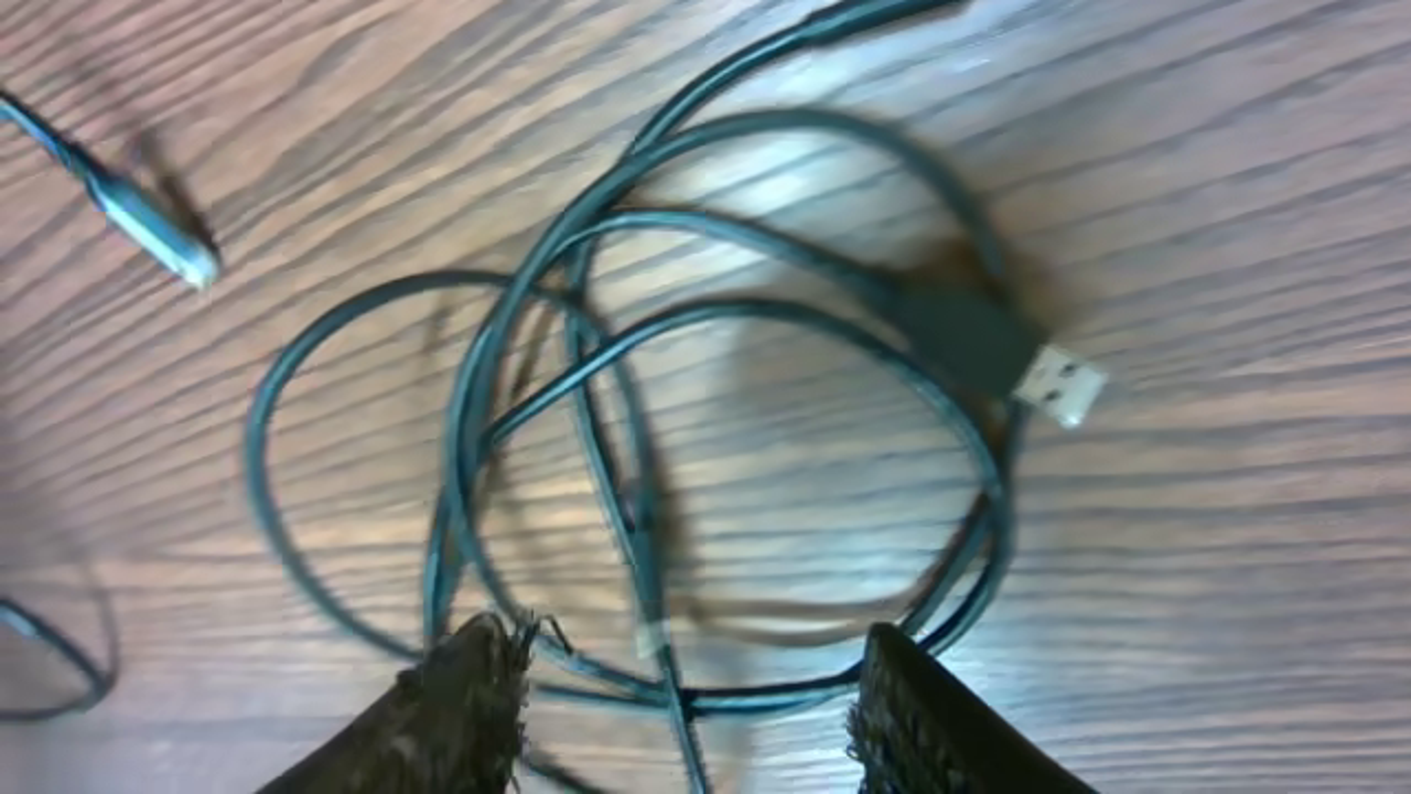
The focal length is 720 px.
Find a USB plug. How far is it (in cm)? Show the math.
Pixel: (1065, 387)
Edge pixels: (893, 295), (1090, 407)
Span in pixels = sqrt((1090 - 893)**2 + (407 - 295)**2) = 227 px
Actual span ~ 4.5 cm
Distance = focal length * actual span / span in pixels = 720 * 4.5 / 227 = 14.3 cm
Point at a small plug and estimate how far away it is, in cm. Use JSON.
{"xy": [164, 239], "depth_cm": 19.9}
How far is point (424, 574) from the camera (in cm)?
21.5
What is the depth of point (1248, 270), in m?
0.132
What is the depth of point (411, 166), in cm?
17.2
